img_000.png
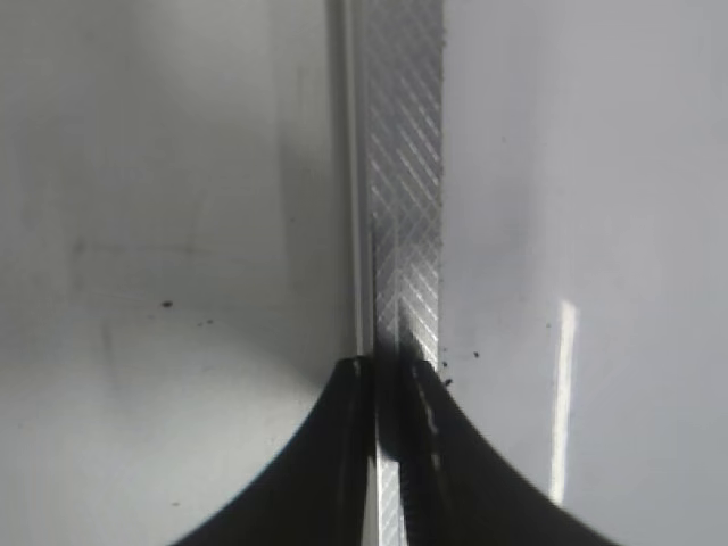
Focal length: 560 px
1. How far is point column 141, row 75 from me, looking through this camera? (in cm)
9.7
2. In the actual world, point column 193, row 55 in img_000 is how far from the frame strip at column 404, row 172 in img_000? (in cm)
4.2
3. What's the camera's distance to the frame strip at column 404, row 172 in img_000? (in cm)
10.3
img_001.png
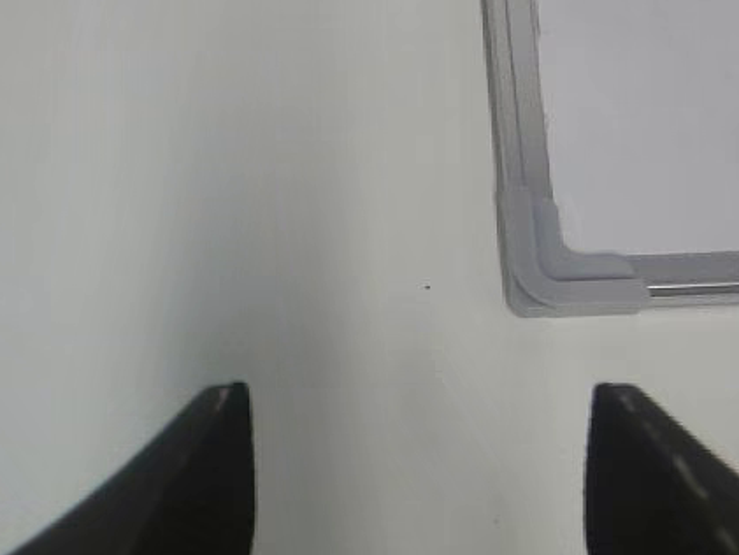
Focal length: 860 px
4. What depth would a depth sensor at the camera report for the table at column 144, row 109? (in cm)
34.9
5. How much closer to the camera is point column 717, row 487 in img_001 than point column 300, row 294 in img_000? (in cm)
2.5
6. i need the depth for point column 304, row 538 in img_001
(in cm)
29.9
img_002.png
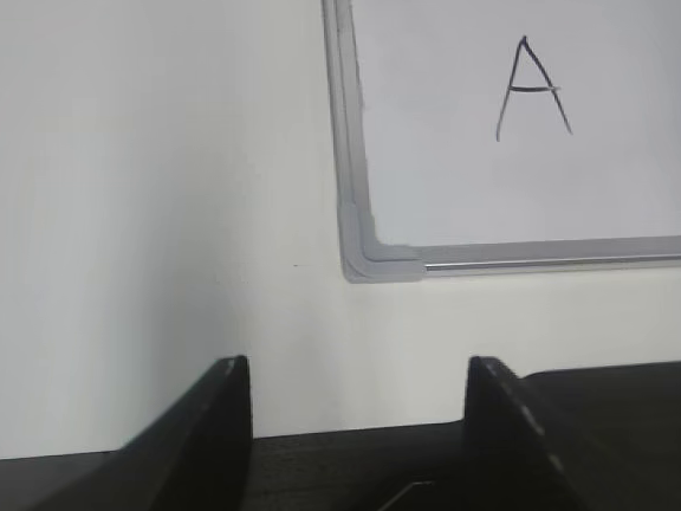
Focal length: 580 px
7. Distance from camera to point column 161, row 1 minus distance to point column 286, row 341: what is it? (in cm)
5.9
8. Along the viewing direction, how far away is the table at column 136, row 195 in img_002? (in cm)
36.0
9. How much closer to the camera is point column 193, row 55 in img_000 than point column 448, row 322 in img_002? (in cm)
25.2
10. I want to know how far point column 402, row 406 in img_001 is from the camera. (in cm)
31.0
